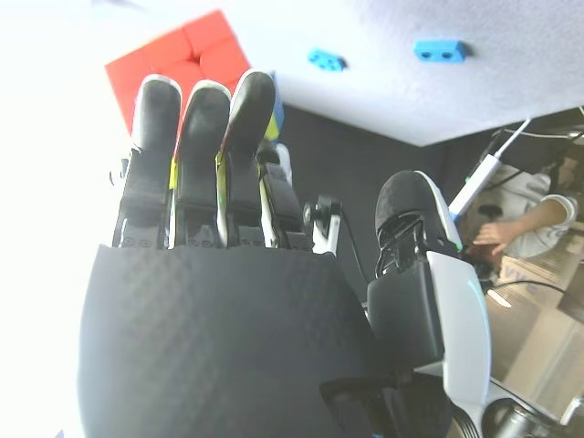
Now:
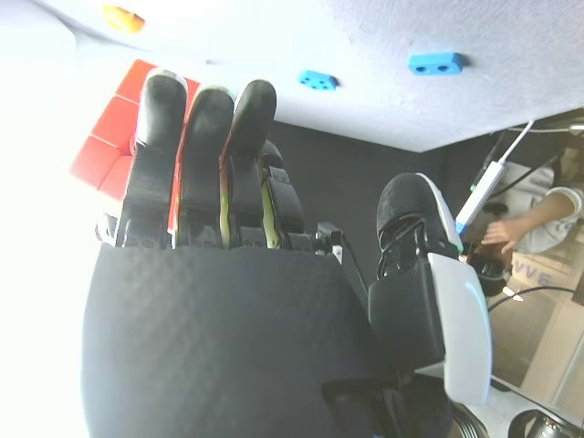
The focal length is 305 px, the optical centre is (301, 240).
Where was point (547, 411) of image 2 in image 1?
[519, 401]
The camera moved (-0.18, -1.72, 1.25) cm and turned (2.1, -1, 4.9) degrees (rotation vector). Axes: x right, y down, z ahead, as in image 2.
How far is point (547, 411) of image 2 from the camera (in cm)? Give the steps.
Match in image 1: (519, 401)
Lens distortion: too large to triangulate
Depth by eye ≈ 43.7 cm
